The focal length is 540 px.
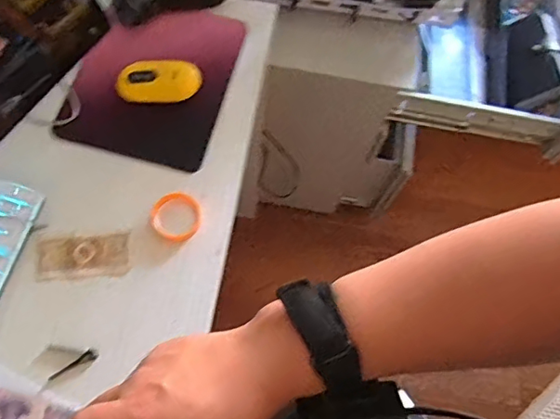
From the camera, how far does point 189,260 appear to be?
2.034ft

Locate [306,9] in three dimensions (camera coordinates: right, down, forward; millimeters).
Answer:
(44, -333, 908)

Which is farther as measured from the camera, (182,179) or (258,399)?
(182,179)

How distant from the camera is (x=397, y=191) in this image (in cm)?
133.8

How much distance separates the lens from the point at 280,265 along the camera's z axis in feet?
4.595

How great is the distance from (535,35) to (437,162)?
41.5 cm

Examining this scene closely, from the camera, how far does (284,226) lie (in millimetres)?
1408

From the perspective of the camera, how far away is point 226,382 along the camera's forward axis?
306 millimetres

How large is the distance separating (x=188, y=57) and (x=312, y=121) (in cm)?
64.4

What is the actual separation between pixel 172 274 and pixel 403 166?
0.710 m

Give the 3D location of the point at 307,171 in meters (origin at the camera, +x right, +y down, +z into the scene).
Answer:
(0.069, -0.096, 1.364)

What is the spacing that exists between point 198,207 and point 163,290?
4.07 inches

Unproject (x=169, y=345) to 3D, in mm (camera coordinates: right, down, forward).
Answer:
(-71, 87, 345)

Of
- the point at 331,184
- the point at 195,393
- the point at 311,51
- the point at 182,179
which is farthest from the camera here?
the point at 331,184

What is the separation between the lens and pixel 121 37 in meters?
0.701

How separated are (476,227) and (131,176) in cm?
43.1

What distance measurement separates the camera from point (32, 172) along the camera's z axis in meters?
0.631

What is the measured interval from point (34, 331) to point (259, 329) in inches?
13.90

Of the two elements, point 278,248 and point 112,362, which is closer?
point 112,362

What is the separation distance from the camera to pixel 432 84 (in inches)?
40.89

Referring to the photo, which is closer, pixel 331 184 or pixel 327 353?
pixel 327 353

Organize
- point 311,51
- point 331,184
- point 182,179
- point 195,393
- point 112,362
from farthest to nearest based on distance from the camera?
point 331,184 → point 311,51 → point 182,179 → point 112,362 → point 195,393

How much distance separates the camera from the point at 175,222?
621 millimetres
